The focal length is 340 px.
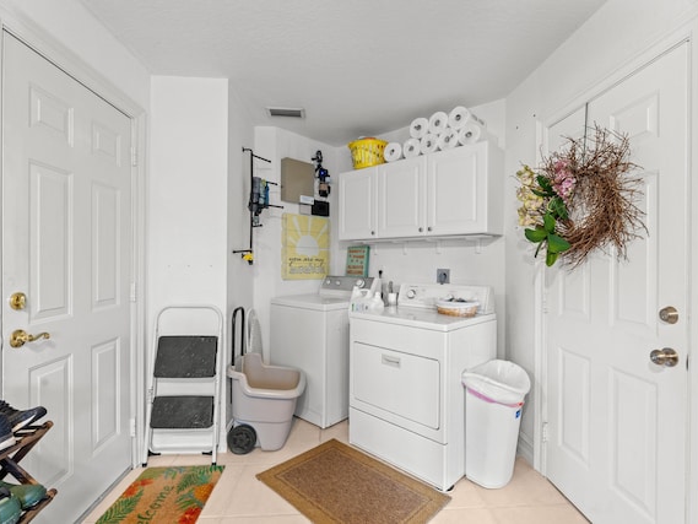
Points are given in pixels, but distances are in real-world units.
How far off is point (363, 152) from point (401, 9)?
1.33 meters

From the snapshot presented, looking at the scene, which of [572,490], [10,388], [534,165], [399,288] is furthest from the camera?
[399,288]

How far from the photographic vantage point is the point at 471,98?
2450 mm

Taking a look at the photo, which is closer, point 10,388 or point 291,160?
point 10,388

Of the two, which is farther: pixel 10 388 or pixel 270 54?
pixel 270 54

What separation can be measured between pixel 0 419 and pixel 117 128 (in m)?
1.60

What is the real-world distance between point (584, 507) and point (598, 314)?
0.97m

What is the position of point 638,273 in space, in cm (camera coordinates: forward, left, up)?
(138, -122, -5)

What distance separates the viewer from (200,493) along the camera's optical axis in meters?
1.85

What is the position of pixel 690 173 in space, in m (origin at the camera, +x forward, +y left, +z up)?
(1.17, -1.22, 0.32)

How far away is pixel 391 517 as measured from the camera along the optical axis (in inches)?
66.2

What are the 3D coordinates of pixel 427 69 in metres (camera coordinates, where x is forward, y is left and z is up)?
(2.09, -0.50, 1.21)

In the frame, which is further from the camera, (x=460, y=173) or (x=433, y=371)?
(x=460, y=173)

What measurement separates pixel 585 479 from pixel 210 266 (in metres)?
2.40

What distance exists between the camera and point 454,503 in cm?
176

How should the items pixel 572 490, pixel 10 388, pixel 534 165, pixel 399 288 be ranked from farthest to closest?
pixel 399 288
pixel 534 165
pixel 572 490
pixel 10 388

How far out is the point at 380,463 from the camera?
2.12 m

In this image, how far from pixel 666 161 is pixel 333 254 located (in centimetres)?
265

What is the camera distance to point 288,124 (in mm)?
2956

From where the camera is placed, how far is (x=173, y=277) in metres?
2.21

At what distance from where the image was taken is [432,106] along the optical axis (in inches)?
101

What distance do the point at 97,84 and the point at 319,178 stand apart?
1.85 metres

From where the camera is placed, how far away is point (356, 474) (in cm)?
202
